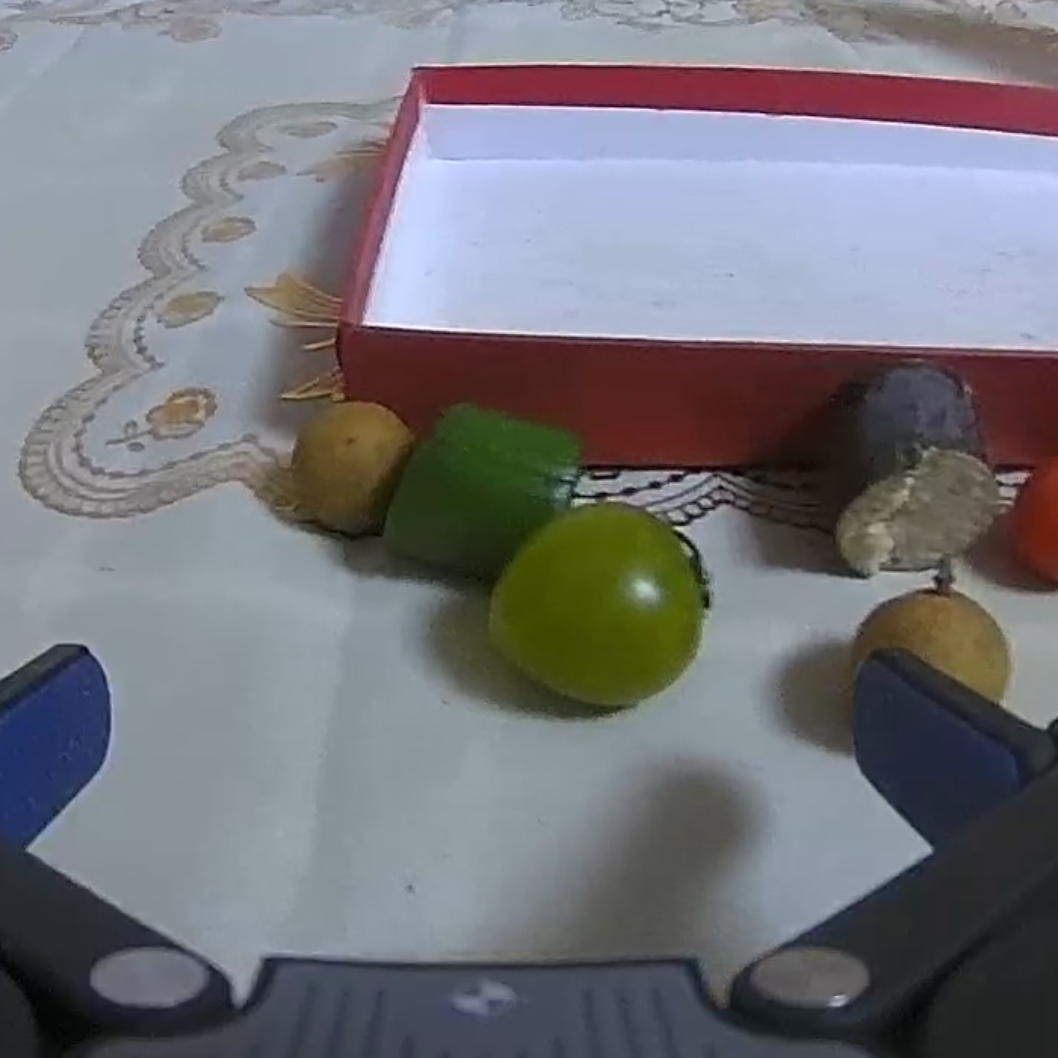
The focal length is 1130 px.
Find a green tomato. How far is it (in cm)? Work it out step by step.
Position in the image: (600, 602)
Endpoints: (518, 547), (689, 661)
Span in the image = sqrt((689 - 518)^2 + (661 - 547)^2) = 206 px
Actual span ≈ 3.4 cm
Distance from the camera = focal length * actual span / span in the image = 1130 * 3.4 / 206 = 18.7 cm
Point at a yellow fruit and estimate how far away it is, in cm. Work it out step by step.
Position in the image: (357, 445)
Endpoints: (322, 525), (372, 402)
Span in the image = sqrt((372 - 322)^2 + (525 - 402)^2) = 133 px
Actual span ≈ 2.7 cm
Distance from the camera = focal length * actual span / span in the image = 1130 * 2.7 / 133 = 22.9 cm
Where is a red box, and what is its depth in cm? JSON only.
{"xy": [659, 260], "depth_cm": 32.8}
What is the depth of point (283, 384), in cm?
27.4
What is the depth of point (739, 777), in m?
0.174
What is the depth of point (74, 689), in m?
0.123
